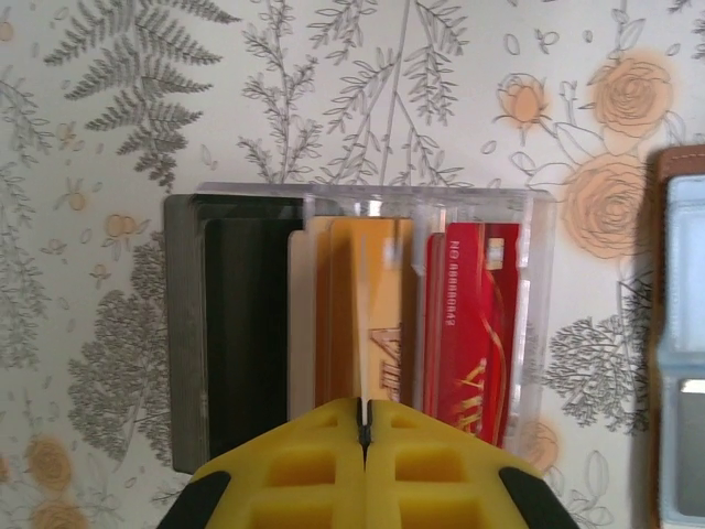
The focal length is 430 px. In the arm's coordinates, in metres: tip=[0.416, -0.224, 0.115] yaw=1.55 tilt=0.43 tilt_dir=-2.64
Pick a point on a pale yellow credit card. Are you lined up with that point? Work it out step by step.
Pale yellow credit card: pixel (360, 320)
Spot straight below the gripper: (398, 354)
Error right in the image ≈ -0.010 m
Error up in the image ≈ 0.014 m
Image right, in the arm's axes = (cos(yaw), sin(yaw)) = (cos(1.55), sin(1.55)) = (0.021, 1.000)
Image up, in the arm's axes = (-sin(yaw), cos(yaw)) = (-1.000, 0.021)
Move = error right × image right + error up × image up = -0.010 × (0.021, 1.000) + 0.014 × (-1.000, 0.021) = (-0.014, -0.010) m
New position = tip + move = (0.416, -0.224) + (-0.014, -0.010) = (0.402, -0.234) m
Length of the move = √((-0.014)² + (-0.010)²) = 0.017 m
Lined up (within 0.02 m)? 0.017 < 0.02, so yes
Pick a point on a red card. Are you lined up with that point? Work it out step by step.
Red card: pixel (474, 320)
Spot straight below the gripper: (398, 354)
Error right in the image ≈ 0.025 m
Error up in the image ≈ 0.011 m
Image right, in the arm's axes = (cos(yaw), sin(yaw)) = (cos(1.55), sin(1.55)) = (0.021, 1.000)
Image up, in the arm's axes = (-sin(yaw), cos(yaw)) = (-1.000, 0.021)
Move = error right × image right + error up × image up = 0.025 × (0.021, 1.000) + 0.011 × (-1.000, 0.021) = (-0.010, 0.025) m
New position = tip + move = (0.416, -0.224) + (-0.010, 0.025) = (0.406, -0.199) m
Length of the move = √((-0.010)² + 0.025²) = 0.027 m
Lined up (within 0.02 m)? 0.027 ≥ 0.02, so no
